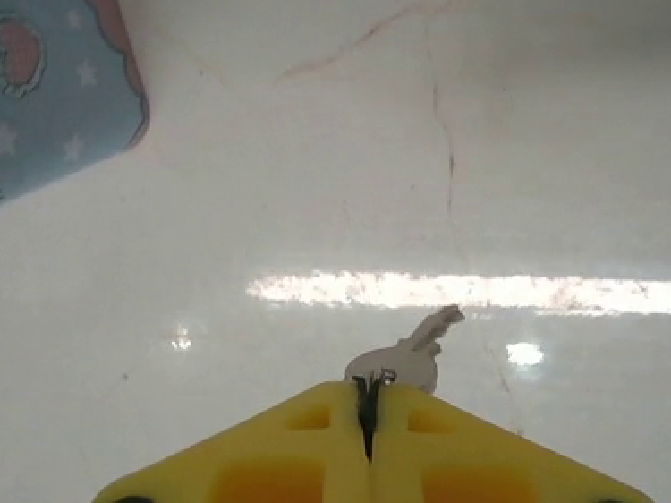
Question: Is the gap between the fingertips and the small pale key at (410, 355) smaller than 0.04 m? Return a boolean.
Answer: false

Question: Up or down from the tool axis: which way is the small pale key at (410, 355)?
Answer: down

